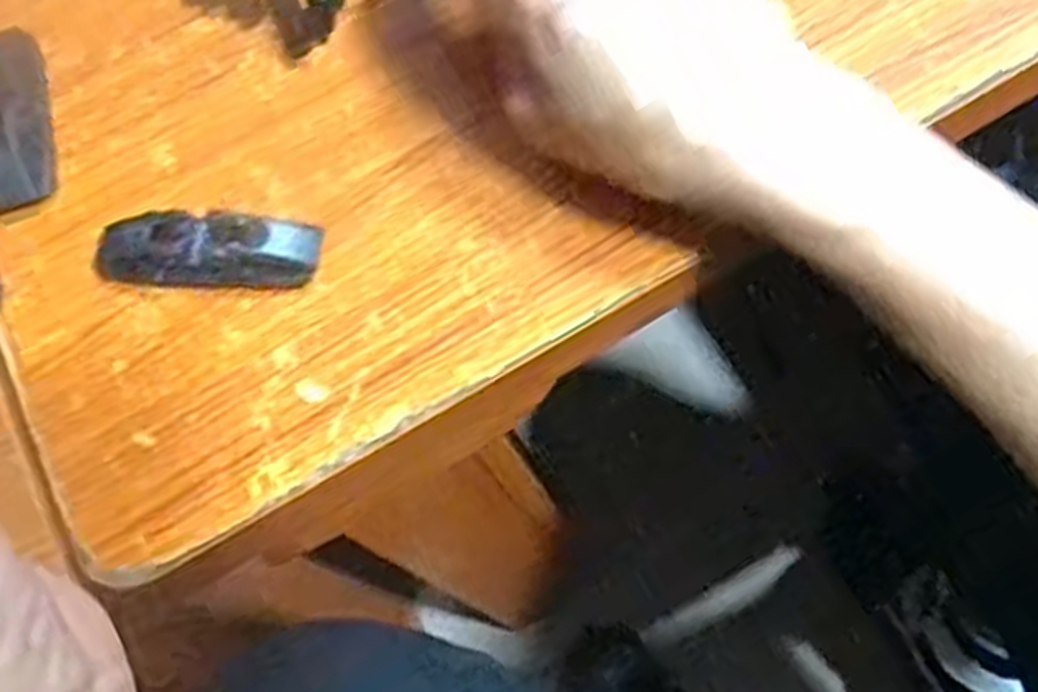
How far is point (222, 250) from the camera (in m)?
0.358
